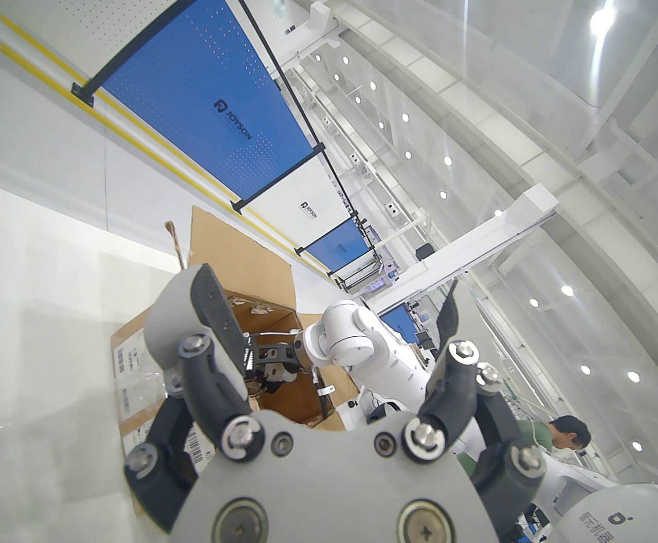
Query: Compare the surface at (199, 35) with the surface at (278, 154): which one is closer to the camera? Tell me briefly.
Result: The surface at (199, 35), by the look of it.
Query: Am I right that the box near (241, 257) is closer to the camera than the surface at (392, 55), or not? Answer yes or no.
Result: yes
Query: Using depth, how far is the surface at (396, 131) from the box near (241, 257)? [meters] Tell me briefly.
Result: That's roughly 7.45 m.
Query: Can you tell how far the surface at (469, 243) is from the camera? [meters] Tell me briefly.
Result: 5.00 m from the camera.
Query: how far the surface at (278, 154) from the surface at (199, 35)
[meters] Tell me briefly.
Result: I get 1.00 m.
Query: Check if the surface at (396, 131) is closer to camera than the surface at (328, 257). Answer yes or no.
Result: no
